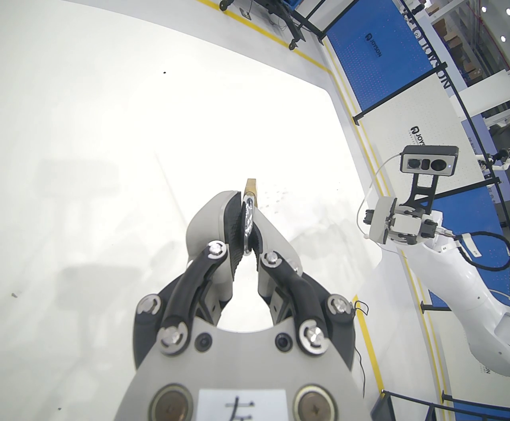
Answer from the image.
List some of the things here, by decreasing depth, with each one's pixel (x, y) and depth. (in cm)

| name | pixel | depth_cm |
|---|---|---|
| blue partition panel | [378, 54] | 220.5 |
| white partition panel | [424, 113] | 202.0 |

